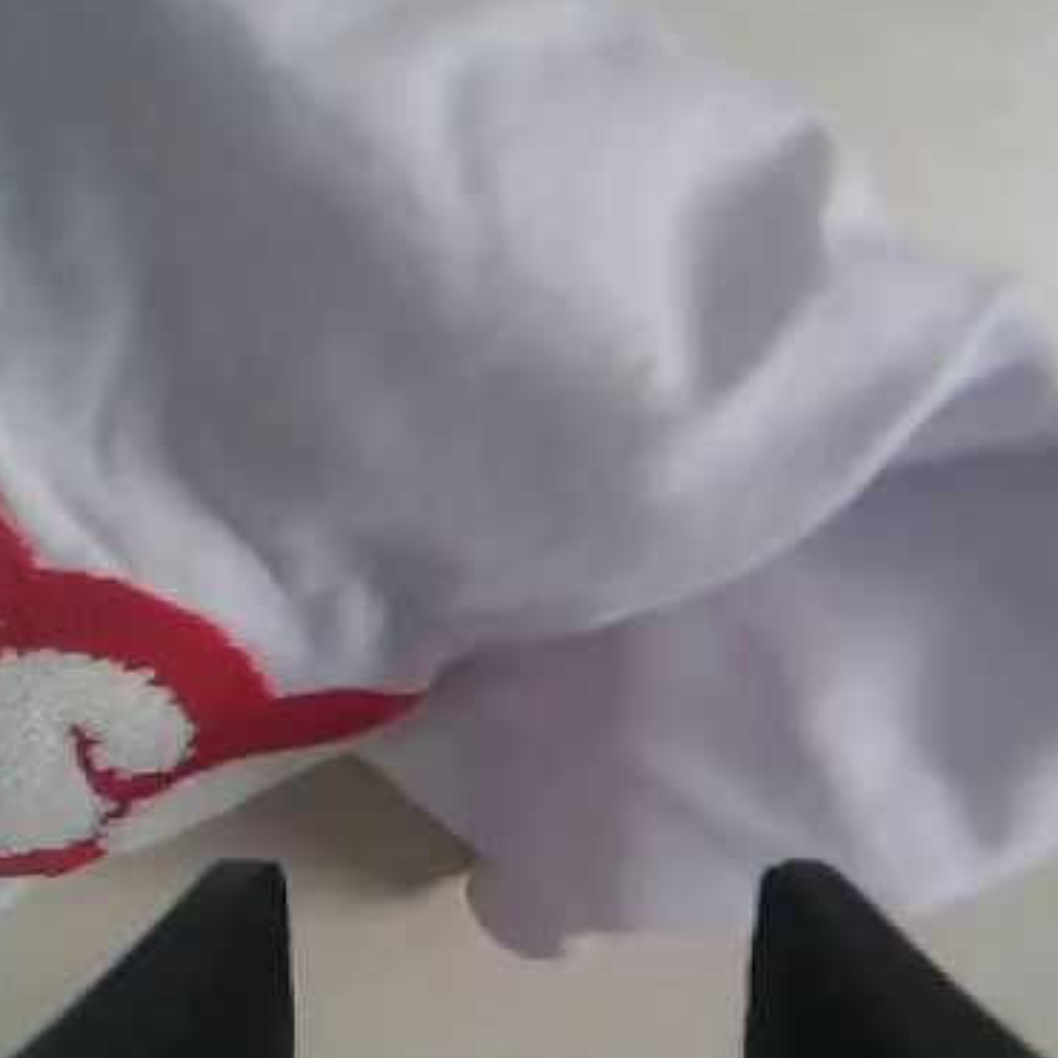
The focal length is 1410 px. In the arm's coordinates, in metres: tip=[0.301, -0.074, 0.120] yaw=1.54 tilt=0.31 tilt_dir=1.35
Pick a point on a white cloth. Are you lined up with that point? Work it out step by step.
White cloth: at (364, 301)
Spot straight below the gripper: (349, 603)
Error right in the image ~ 0.002 m
Error up in the image ~ 0.042 m
Image right, in the arm's axes = (cos(yaw), sin(yaw)) = (cos(1.54), sin(1.54)) = (0.031, 1.000)
Image up, in the arm's axes = (-sin(yaw), cos(yaw)) = (-1.000, 0.031)
Move = error right * image right + error up * image up = 0.002 * (0.031, 1.000) + 0.042 * (-1.000, 0.031) = (-0.042, 0.003) m
Goal = tip + move = (0.301, -0.074) + (-0.042, 0.003) = (0.259, -0.071) m
Length of the move = sqrt((-0.042)**2 + 0.003**2) = 0.042 m
Lined up (within 0.02 m)? 0.042 >= 0.02, so no
